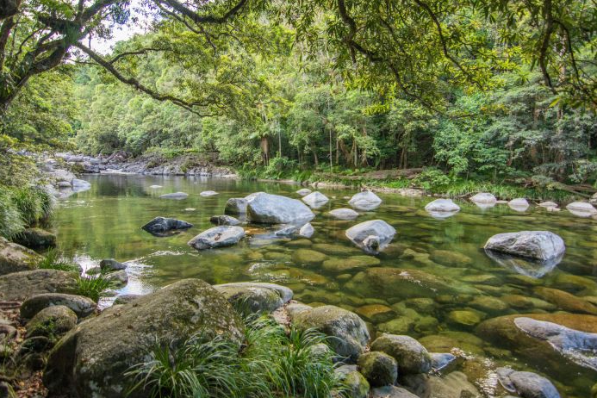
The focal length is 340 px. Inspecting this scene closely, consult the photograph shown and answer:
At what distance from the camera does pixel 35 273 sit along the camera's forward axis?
5.32 meters

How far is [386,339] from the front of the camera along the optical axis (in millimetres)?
4098

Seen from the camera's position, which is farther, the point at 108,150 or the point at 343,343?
the point at 108,150

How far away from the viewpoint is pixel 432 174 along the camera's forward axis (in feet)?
78.3

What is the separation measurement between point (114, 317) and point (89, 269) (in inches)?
191

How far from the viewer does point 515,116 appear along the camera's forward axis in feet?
68.0

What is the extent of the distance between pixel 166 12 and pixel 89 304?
5568mm

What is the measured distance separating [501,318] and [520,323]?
30cm

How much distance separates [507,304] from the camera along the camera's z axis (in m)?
5.74

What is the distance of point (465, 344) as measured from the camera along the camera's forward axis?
14.8ft

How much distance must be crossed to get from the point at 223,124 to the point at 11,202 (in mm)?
25872

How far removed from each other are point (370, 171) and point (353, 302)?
23.8 meters

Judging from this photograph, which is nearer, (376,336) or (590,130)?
(376,336)

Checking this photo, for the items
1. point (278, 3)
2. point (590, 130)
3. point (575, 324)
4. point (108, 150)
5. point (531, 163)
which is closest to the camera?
point (575, 324)

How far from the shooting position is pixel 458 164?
22640mm

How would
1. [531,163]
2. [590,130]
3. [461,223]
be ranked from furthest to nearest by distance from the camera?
[531,163]
[590,130]
[461,223]

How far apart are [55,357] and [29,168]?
7.24 meters

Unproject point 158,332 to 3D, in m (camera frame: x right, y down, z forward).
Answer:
(-1.16, 1.10, 2.89)

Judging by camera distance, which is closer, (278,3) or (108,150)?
(278,3)

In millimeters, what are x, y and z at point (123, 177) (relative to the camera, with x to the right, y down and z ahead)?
(-16335, -2017, 32431)

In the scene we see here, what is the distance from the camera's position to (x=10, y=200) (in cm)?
964

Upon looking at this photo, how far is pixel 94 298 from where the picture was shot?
207 inches

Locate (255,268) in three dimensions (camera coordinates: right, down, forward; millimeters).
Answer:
(-922, 1498, 7465)
